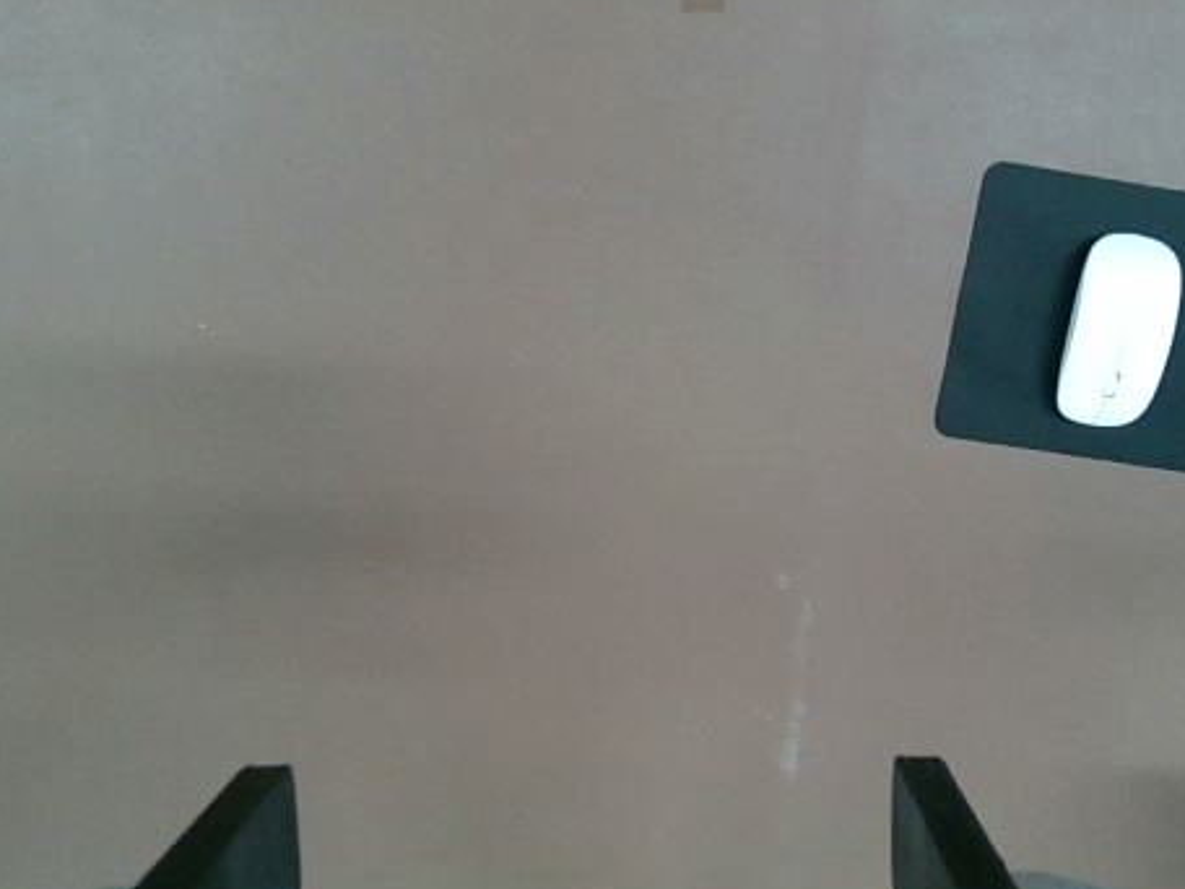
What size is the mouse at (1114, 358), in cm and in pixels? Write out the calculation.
Actual span ≈ 10.9 cm
Edges: (1098, 425), (1144, 239)
Span in pixels = sqrt((1144 - 1098)^2 + (425 - 239)^2) = 192 px
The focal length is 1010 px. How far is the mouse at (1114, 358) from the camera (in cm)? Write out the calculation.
Depth = focal length * actual span / span in pixels = 1010 * 10.9 / 192 = 57.3 cm
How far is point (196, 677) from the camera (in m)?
0.629
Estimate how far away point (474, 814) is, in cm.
64.8
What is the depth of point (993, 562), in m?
0.618
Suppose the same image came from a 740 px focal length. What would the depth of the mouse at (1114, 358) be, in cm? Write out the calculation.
Depth = focal length * actual span / span in pixels = 740 * 10.9 / 192 = 42.0 cm
